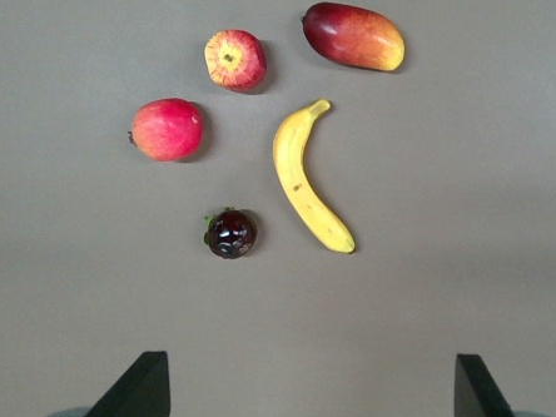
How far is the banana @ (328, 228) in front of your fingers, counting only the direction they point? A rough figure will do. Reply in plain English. The banana @ (328, 228) lies ahead of the gripper tips, along the gripper axis, by 42 centimeters.
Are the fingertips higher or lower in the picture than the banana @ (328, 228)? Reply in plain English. In the picture, the fingertips appear lower than the banana @ (328, 228).
